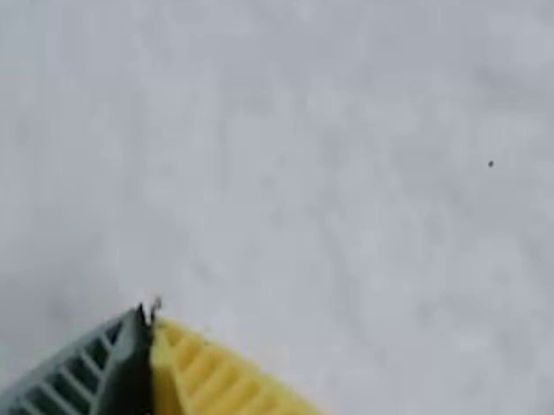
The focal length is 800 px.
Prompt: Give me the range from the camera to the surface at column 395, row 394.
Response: 0.140m.

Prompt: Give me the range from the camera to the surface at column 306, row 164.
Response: 0.147m.

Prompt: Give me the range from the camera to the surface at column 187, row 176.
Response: 0.146m.

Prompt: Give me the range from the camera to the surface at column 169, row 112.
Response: 0.148m.

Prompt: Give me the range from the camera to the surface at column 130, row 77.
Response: 0.149m.

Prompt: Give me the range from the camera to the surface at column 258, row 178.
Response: 0.146m.

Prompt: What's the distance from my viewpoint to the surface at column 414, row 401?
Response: 0.140m.

